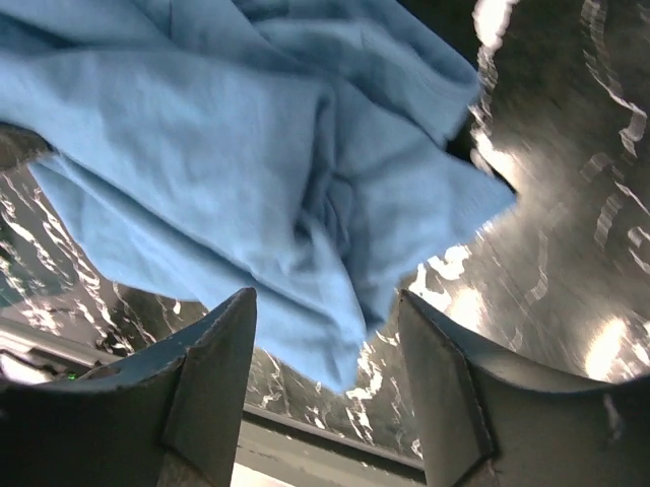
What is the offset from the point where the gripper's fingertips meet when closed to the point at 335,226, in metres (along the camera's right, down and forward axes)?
(0.005, -0.030, 0.054)

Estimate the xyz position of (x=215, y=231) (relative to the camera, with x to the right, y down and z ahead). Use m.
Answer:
(-0.054, -0.008, 0.191)

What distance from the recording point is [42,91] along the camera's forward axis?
174 millimetres

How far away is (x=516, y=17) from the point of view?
0.487 feet

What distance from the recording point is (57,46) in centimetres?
18.1

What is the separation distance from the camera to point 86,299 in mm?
418

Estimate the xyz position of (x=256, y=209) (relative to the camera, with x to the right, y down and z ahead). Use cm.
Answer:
(-3.3, -1.7, 17.9)

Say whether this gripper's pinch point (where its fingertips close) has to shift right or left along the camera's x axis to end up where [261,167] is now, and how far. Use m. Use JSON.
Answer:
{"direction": "left", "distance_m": 0.027}

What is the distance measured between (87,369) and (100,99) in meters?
0.47

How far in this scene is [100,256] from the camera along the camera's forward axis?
280 millimetres

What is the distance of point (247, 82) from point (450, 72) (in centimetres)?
8.2

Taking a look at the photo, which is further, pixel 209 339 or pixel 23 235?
pixel 23 235

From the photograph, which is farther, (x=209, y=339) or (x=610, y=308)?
(x=610, y=308)

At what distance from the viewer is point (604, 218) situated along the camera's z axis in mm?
179

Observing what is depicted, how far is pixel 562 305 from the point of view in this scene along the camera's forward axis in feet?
0.70

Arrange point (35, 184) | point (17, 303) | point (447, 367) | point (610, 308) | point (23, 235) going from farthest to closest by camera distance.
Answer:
1. point (17, 303)
2. point (23, 235)
3. point (35, 184)
4. point (610, 308)
5. point (447, 367)

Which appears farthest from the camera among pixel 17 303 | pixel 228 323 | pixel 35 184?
pixel 17 303

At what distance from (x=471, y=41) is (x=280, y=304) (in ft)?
0.50

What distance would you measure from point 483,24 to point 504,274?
124mm

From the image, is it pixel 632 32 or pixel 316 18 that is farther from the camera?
pixel 316 18

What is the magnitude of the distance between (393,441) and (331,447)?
8.3 centimetres

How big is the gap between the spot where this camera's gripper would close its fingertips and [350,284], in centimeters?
5.2

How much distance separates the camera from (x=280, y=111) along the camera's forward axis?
6.25 inches

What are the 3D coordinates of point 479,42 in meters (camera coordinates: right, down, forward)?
(0.060, -0.082, 0.157)

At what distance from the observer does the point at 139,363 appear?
0.08 meters

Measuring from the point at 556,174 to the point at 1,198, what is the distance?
442mm

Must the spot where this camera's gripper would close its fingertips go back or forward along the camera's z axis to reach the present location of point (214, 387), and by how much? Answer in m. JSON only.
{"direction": "back", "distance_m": 0.053}
